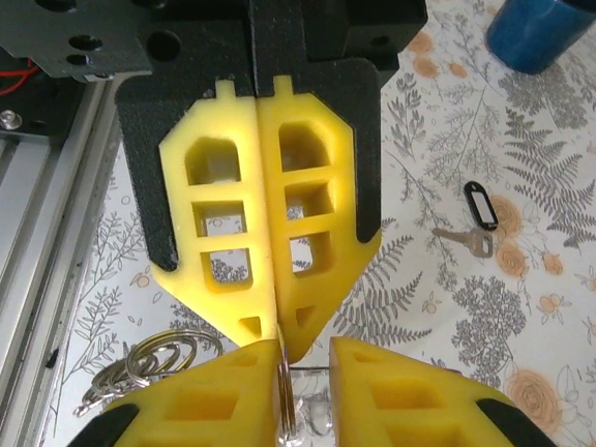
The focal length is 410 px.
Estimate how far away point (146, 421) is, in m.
0.060
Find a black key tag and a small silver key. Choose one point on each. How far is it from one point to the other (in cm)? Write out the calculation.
Black key tag: pixel (478, 201), depth ≈ 35.1 cm
Small silver key: pixel (478, 240), depth ≈ 33.4 cm
Difference across the image ≈ 3.4 cm
Depth difference = 35.1 - 33.4 = 1.7 cm
Straight-line distance = √(difference across the image² + depth difference²) = √(3.4² + 1.7²) = 3.8 cm
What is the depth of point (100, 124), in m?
0.321
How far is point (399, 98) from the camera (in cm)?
39.5
